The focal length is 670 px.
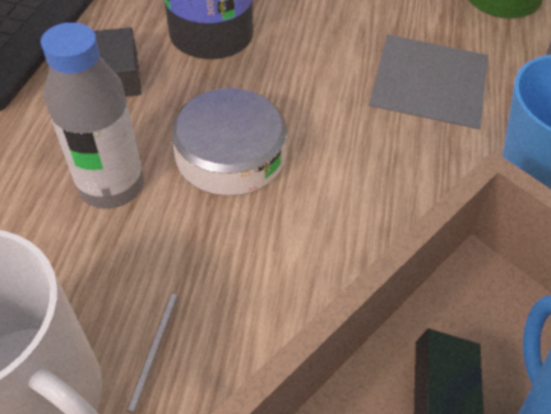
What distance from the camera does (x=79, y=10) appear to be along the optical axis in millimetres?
615

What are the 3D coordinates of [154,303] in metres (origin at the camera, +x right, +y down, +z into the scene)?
(-0.078, 0.063, 0.451)

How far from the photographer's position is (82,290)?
456 millimetres

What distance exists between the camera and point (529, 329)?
1.202 feet

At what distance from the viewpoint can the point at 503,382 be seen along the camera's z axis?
1.359 feet

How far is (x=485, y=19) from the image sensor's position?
2.078 ft

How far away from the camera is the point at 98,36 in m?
0.562

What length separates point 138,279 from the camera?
46.1 cm

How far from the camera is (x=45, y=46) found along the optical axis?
396mm

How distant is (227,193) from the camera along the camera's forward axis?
0.496m
